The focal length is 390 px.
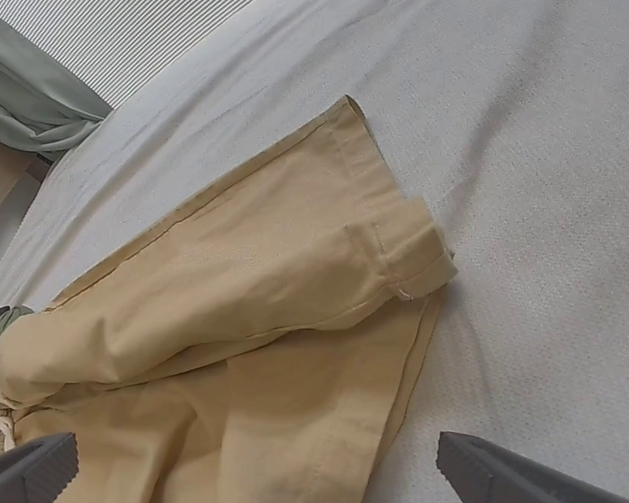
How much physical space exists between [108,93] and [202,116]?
92.8cm

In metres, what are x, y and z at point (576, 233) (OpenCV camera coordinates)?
(0.114, -0.007, 0.155)

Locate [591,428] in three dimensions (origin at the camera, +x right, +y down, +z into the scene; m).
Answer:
(0.097, 0.060, 0.115)

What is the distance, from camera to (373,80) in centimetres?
31.7

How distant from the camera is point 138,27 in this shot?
1036 millimetres

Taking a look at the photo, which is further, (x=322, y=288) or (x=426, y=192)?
(x=426, y=192)

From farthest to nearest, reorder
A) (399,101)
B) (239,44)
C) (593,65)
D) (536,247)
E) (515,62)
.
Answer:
(239,44) > (399,101) > (515,62) > (593,65) > (536,247)

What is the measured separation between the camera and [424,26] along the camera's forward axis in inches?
12.63

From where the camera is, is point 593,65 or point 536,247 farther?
point 593,65

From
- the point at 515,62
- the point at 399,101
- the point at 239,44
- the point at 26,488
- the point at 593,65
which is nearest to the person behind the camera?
the point at 26,488

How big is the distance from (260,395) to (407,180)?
14.5cm

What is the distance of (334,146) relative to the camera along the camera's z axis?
11.07 inches

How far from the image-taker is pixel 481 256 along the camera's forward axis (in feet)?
0.578

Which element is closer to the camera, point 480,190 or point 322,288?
point 322,288

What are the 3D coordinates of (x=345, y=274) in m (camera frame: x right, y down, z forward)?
(0.011, 0.008, 0.144)

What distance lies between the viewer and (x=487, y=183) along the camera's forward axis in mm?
196

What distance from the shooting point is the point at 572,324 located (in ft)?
0.452

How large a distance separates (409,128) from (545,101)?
0.286 feet

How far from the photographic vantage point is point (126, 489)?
196 millimetres

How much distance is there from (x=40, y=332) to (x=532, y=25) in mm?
428

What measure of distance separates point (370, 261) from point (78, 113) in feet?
4.359

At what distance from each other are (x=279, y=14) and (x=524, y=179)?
2.030 feet

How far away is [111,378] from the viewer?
7.94 inches
